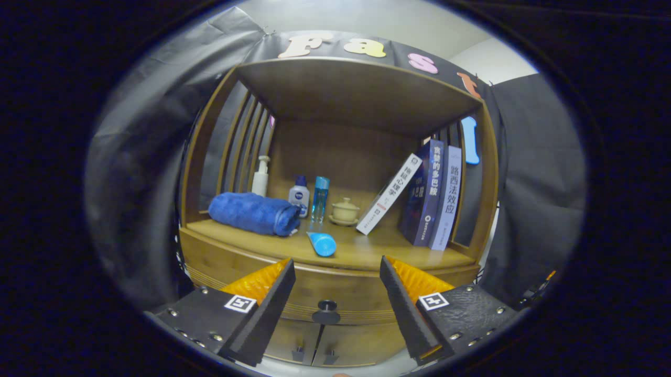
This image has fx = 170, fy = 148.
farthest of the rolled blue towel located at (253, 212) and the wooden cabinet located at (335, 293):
the rolled blue towel
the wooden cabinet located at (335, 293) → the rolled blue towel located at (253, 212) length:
0.197 metres
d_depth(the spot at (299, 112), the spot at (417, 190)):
0.070 metres
